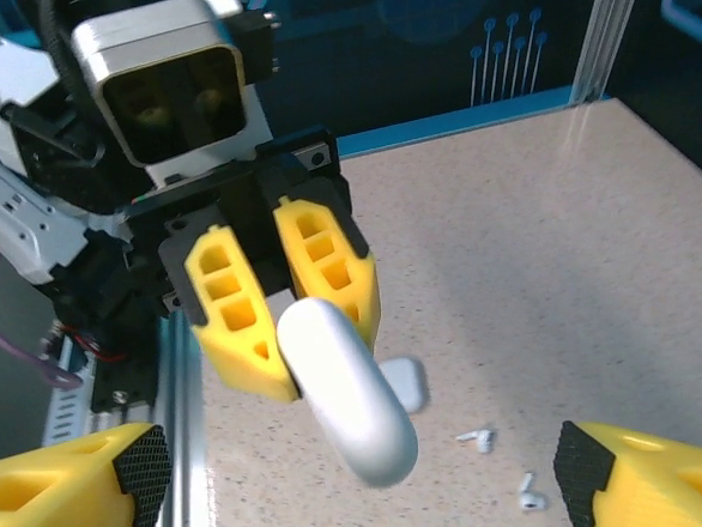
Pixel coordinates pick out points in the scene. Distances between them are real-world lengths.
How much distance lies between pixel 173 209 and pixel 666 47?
30.09 inches

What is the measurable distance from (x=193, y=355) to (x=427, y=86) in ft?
1.819

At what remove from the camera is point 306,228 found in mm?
179

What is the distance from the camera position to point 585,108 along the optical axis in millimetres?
768

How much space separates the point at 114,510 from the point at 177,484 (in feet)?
1.405

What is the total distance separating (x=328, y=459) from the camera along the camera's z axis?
44.5 cm

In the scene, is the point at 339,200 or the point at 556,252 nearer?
the point at 339,200

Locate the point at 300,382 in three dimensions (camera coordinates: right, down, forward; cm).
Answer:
(-1.5, 3.6, 13.9)

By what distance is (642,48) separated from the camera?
70.6 cm

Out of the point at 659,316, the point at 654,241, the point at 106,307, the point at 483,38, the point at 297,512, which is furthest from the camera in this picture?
the point at 483,38

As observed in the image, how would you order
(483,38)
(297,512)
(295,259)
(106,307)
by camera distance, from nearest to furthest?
(295,259), (297,512), (106,307), (483,38)

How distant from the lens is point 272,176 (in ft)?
0.612

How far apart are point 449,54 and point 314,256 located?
0.679 metres

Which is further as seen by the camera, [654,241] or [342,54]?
[342,54]

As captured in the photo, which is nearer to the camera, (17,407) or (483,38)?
(17,407)

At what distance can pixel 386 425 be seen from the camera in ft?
0.410

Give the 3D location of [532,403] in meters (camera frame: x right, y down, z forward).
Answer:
(0.180, 0.138, 0.459)

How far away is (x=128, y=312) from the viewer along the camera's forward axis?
506 millimetres

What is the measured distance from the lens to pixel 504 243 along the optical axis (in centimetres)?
59.8

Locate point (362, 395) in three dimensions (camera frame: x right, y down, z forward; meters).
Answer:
(0.003, 0.036, 0.127)

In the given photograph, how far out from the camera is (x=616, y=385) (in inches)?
18.18

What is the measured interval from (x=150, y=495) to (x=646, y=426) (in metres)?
0.481

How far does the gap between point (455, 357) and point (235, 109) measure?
40.5 cm
